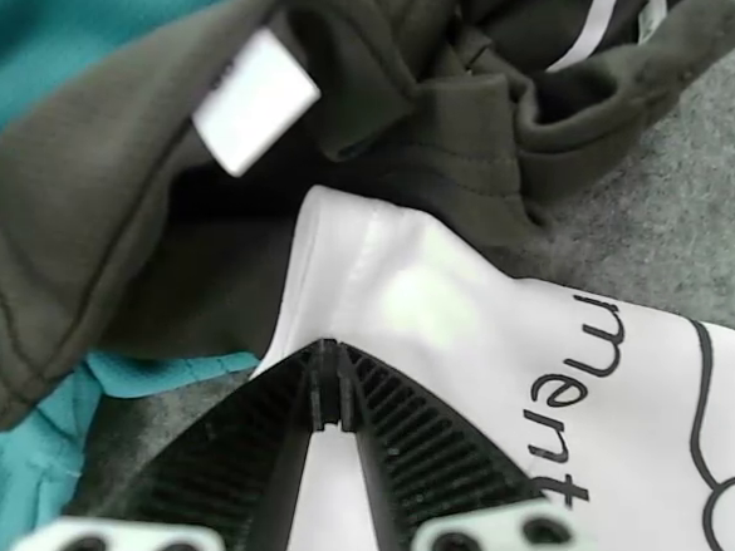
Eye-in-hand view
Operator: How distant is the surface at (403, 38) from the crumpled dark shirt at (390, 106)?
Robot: 1.5 cm
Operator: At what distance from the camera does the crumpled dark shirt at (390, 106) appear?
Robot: 9.1 cm
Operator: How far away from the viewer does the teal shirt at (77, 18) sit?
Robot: 9.5 cm
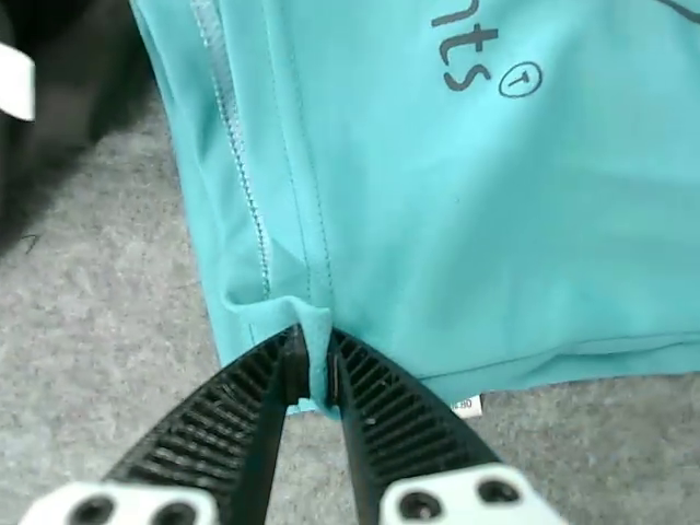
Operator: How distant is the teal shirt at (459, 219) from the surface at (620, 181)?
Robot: 4.6 cm
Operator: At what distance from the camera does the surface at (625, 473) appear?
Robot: 16.0 cm
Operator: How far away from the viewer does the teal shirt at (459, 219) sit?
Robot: 14.1 cm
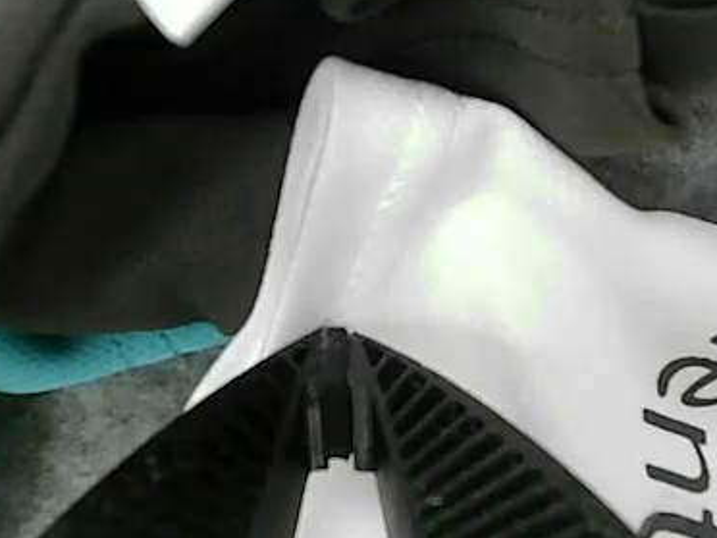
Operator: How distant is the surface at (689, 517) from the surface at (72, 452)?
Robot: 9.9 cm
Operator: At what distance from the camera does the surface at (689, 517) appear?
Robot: 14.3 cm
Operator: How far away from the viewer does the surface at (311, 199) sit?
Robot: 11.7 cm
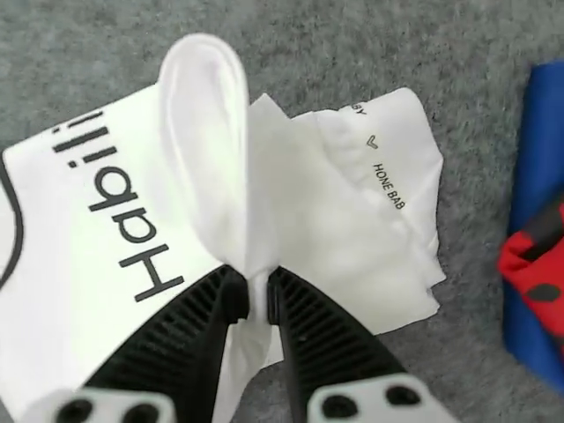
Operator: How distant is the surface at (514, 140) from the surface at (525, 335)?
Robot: 8.8 cm
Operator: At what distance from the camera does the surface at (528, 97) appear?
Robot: 17.7 cm
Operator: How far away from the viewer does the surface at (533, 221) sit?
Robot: 16.2 cm
